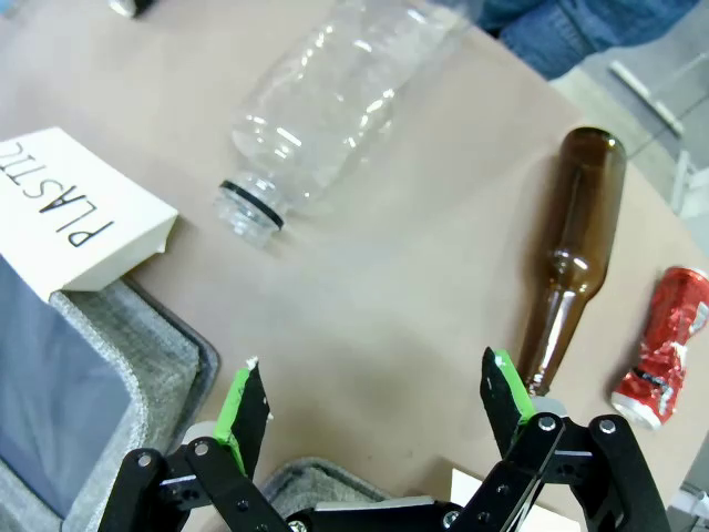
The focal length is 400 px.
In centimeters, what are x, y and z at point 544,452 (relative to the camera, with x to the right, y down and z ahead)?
(4.6, 4.3, 8.4)

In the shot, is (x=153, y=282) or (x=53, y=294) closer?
(x=53, y=294)

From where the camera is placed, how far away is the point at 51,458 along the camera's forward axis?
21.1cm

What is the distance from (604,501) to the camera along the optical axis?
0.241ft

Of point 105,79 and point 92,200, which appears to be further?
point 105,79

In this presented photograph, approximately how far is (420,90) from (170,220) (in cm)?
19.5

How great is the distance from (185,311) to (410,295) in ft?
0.472

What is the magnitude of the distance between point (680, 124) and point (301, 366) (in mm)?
1820

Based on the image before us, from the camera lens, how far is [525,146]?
28.0cm

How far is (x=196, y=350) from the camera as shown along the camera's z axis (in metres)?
0.212

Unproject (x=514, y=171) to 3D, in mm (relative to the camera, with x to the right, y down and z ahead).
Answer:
(118, -75, 276)

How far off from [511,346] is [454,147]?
0.474 ft

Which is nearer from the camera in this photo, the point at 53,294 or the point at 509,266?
the point at 53,294

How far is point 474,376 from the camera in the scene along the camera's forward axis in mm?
257

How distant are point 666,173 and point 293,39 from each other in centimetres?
169.7

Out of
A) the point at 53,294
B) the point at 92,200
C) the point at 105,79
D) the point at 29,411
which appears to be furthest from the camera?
the point at 105,79

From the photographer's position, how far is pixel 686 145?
123.3cm

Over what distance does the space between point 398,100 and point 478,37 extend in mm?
103

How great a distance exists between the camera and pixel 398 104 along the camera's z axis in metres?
0.271

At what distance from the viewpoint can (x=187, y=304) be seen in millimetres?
240

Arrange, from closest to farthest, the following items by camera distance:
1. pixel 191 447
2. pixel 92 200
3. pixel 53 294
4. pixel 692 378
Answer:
pixel 191 447 < pixel 53 294 < pixel 92 200 < pixel 692 378

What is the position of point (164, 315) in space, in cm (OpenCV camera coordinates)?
(-11.8, 2.6, 23.1)

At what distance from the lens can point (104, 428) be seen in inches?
8.68
